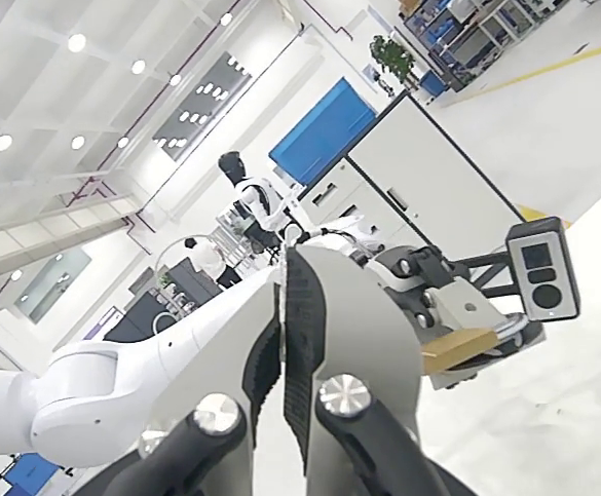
* **depth to the surface at (547,352):** 0.45 meters
* **the surface at (242,53) depth estimate:** 6.90 meters
* **the surface at (171,71) camera distance:** 6.68 meters
* **dist the surface at (171,71) to the surface at (515,341):** 7.07 meters
* **the surface at (515,341) camera range:** 0.33 meters
